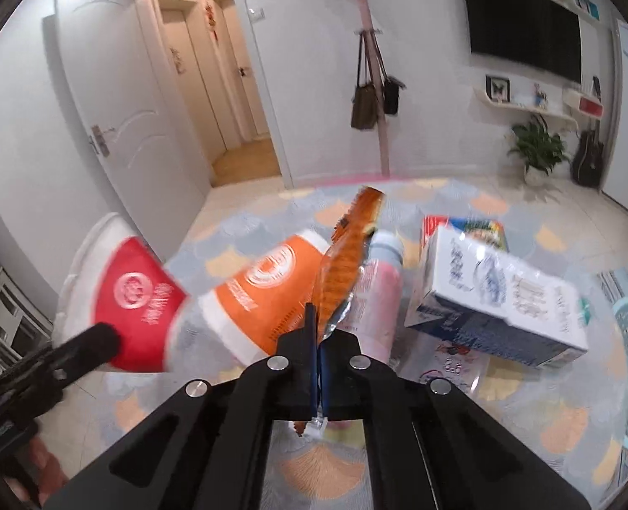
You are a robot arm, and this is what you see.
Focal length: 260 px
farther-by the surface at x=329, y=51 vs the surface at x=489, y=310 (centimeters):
103
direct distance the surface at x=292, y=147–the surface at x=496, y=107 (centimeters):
144
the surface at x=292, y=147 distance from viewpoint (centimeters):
163
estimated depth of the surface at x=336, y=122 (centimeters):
146
